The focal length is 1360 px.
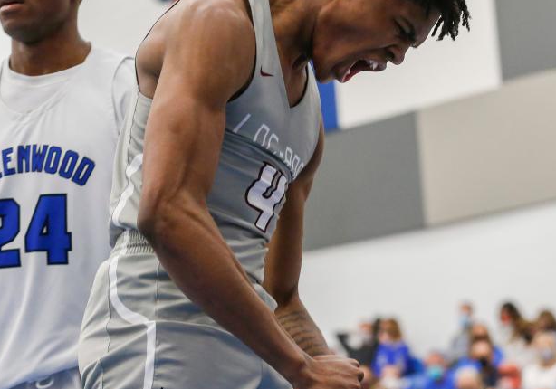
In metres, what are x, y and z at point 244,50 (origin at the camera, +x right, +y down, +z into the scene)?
(-0.06, -0.27, 2.53)

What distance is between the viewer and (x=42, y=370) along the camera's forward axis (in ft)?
10.7

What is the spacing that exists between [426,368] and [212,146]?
11125 millimetres

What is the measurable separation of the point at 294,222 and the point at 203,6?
716mm

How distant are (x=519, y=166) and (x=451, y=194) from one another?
2.83ft

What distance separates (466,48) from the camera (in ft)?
47.4

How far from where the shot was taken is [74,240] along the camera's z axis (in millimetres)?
3299

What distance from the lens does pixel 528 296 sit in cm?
1368

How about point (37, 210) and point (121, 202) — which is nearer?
point (121, 202)

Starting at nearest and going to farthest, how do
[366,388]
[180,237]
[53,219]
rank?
[180,237], [53,219], [366,388]

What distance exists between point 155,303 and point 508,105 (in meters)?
11.9

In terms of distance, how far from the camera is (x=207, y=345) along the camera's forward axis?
2.53 meters

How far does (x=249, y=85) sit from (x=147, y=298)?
45 cm

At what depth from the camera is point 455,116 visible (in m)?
14.5

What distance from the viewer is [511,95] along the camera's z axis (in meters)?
14.1

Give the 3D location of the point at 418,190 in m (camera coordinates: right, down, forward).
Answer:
(1.53, -0.04, 14.75)

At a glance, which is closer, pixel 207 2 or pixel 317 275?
pixel 207 2

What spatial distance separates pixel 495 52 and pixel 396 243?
2366 mm

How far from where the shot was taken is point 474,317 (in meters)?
14.1

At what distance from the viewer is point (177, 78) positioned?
2.46m

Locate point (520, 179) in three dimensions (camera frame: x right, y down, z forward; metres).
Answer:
(2.48, -0.15, 13.91)

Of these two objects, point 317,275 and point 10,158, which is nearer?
point 10,158

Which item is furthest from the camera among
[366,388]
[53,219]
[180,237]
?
[366,388]
